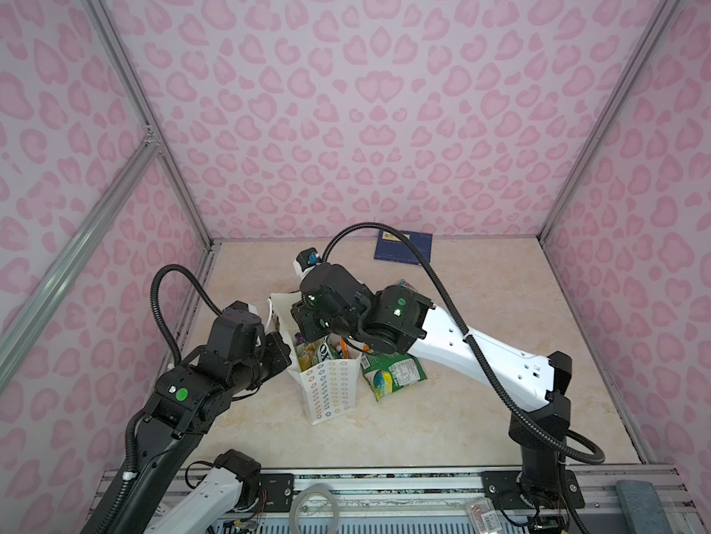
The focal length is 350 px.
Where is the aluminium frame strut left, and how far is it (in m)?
(146, 145), 0.902 m
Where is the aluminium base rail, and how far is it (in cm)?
(424, 500), 74.3 cm
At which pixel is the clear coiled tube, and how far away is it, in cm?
(324, 490), 70.8 cm
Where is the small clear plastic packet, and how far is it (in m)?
(482, 515), 0.699 m
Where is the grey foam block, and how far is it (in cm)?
(643, 511), 70.0 cm
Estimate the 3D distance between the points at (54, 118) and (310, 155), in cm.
56.6
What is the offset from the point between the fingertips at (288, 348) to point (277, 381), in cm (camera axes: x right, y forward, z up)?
-0.5, -6.8, -4.4
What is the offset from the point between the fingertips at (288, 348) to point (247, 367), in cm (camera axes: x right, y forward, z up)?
-3.0, -16.5, 0.7
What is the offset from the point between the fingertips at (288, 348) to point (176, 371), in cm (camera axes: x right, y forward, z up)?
-9.8, -24.3, 2.4
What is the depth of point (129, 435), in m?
0.422
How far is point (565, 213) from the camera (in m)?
1.148
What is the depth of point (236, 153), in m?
1.012
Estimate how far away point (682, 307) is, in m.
0.766
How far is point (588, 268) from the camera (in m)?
1.058
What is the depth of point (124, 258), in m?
0.854
